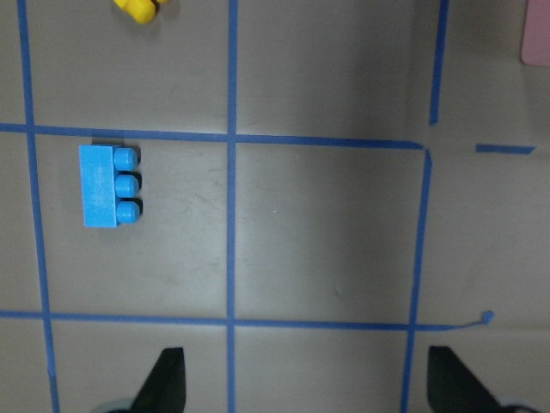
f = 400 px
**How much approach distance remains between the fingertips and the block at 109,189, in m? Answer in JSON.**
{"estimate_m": 0.302}

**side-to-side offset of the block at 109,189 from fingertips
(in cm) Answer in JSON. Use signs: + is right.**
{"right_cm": -20.7}

